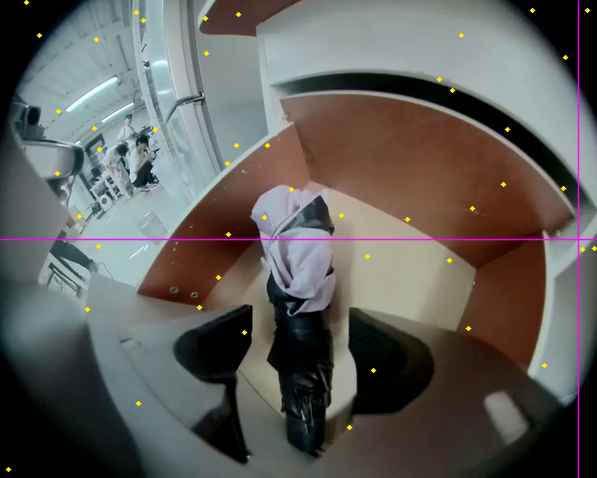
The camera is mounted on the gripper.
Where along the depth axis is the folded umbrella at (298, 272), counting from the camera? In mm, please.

97

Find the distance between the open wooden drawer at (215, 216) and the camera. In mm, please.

134

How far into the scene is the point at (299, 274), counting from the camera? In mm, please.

96

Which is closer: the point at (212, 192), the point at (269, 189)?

point at (212, 192)

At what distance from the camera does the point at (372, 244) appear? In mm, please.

150

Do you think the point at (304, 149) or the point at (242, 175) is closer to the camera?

point at (242, 175)

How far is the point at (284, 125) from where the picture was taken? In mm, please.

140

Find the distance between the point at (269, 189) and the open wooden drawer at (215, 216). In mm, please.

69

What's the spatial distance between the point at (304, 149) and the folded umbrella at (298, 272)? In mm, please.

154

